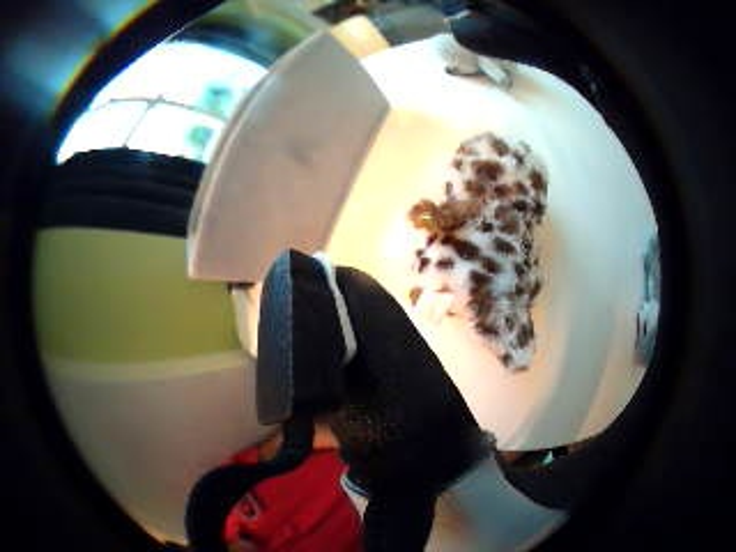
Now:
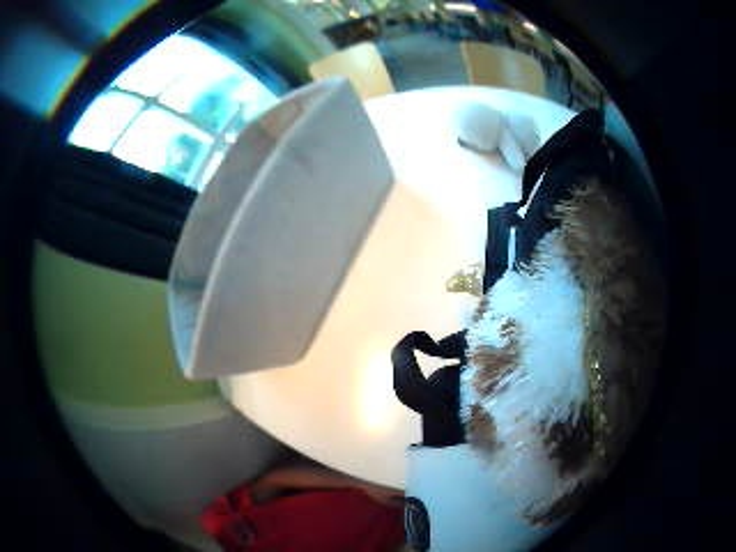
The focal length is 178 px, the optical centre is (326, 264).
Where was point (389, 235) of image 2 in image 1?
[387, 152]
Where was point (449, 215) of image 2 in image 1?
[445, 125]
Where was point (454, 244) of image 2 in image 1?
[453, 150]
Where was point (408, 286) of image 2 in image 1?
[409, 194]
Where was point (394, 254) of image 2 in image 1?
[393, 167]
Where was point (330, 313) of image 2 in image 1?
[334, 237]
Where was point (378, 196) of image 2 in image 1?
[369, 118]
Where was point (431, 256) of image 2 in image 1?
[430, 163]
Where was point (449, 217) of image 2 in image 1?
[445, 127]
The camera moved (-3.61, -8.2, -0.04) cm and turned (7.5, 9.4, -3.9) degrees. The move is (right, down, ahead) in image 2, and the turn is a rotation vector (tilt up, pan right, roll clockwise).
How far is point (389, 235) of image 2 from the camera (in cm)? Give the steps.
Match in image 1: (387, 152)
Lens distortion: too large to triangulate
Depth ~ 25.3 cm
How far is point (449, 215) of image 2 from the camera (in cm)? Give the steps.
Match in image 1: (445, 125)
Lens distortion: too large to triangulate
Depth ~ 21.8 cm
